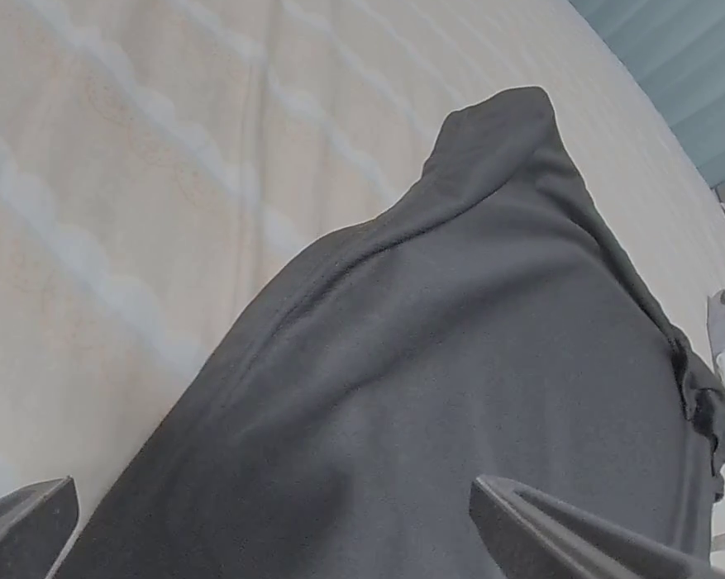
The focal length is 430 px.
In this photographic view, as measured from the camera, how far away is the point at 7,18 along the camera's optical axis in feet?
0.44

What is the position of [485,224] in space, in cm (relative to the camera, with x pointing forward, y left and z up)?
(26.8, -7.7, 4.0)

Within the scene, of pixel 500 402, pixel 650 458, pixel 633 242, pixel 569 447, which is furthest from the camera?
pixel 633 242

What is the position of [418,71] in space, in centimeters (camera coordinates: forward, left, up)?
(31.1, -4.8, 16.5)

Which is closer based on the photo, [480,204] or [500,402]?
[500,402]

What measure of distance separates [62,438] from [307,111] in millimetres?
194

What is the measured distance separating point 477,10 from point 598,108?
0.861ft

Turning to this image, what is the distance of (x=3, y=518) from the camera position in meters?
0.06

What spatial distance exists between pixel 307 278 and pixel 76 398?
0.334 ft

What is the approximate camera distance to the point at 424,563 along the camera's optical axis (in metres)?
0.17

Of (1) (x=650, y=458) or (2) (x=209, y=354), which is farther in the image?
(1) (x=650, y=458)

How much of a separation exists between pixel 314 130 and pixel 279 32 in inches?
3.08

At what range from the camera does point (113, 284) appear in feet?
0.44

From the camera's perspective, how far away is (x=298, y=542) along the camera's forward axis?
138mm

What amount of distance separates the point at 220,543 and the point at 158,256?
10.5cm

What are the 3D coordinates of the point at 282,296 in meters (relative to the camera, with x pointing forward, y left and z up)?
(0.172, 0.032, -0.003)

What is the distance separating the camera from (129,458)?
0.12m

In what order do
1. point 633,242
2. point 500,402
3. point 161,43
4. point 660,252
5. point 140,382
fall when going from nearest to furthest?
point 140,382 < point 161,43 < point 500,402 < point 633,242 < point 660,252

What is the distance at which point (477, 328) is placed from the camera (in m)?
0.23

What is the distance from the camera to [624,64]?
4.268ft

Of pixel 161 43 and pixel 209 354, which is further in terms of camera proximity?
pixel 161 43

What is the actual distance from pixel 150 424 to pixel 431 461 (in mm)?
120

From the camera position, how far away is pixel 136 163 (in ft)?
0.50
